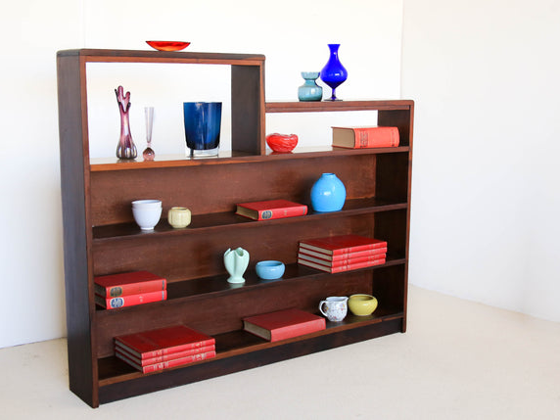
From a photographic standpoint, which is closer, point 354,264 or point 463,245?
point 354,264

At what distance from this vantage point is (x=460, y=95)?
4.73 metres

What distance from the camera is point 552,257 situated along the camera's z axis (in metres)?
4.27

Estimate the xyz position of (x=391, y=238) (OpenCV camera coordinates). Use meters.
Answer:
(0.65, 0.17, 4.16)

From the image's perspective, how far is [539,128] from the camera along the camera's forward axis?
4.28 meters

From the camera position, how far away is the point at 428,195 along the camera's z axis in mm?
5018

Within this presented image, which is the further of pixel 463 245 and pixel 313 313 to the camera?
pixel 463 245

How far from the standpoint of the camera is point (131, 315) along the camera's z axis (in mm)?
3475

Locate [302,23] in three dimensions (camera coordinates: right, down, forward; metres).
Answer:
(0.14, -1.22, 4.61)

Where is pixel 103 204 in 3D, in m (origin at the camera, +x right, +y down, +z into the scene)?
(-0.83, -0.03, 3.32)

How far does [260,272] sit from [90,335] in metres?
0.94

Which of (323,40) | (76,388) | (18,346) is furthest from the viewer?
(323,40)

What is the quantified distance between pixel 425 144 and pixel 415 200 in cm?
41

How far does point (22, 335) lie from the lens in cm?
383

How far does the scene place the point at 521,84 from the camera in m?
4.36

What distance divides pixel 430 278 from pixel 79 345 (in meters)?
2.75

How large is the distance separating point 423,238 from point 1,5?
3128 mm

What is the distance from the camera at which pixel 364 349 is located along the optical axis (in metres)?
3.84

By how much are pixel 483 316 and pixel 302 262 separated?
1.28 metres

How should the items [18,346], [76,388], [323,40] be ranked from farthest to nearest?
[323,40] > [18,346] > [76,388]

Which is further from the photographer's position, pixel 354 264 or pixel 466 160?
pixel 466 160

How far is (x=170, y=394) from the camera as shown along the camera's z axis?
10.6ft

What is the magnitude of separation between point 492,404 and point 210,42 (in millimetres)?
2539
